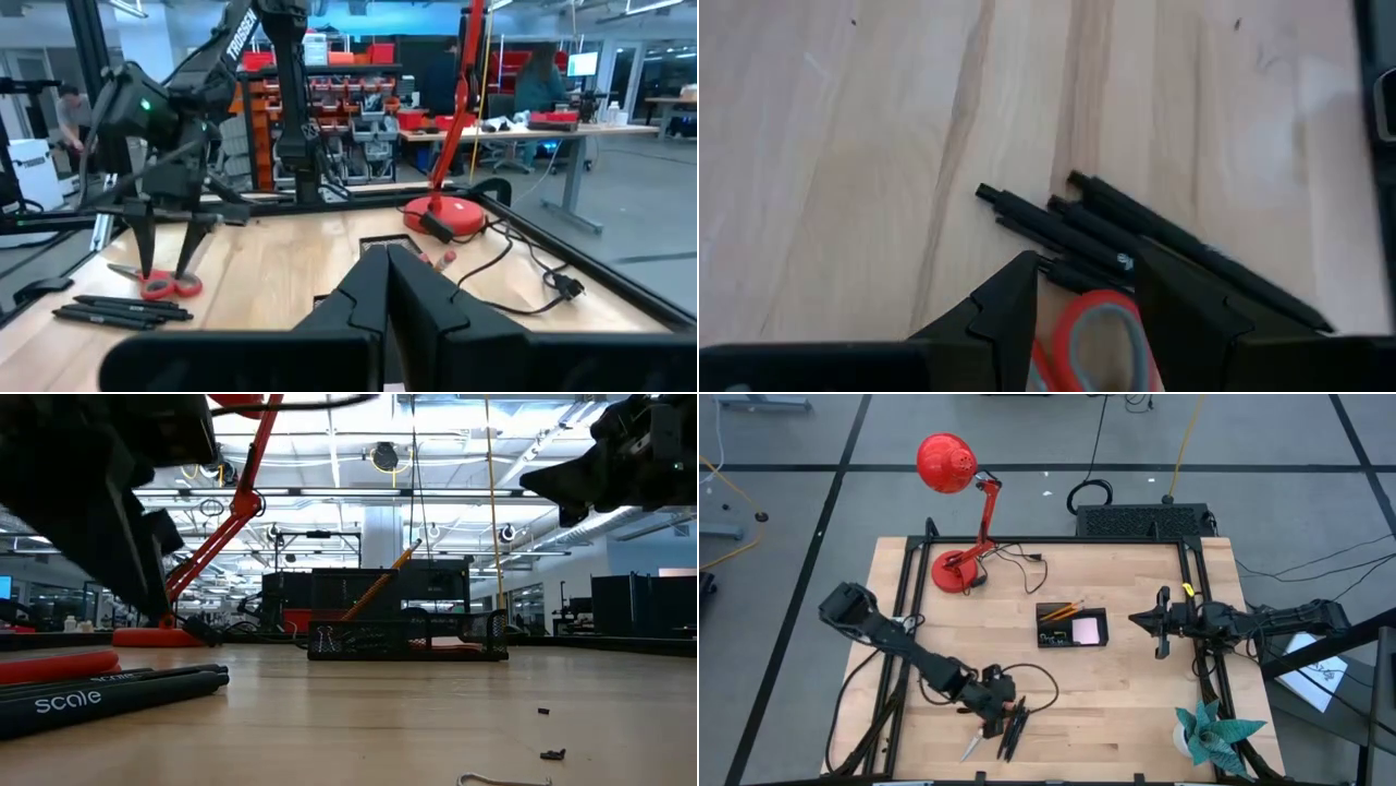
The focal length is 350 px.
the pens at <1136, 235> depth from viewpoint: 151 millimeters
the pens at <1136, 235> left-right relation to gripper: Right
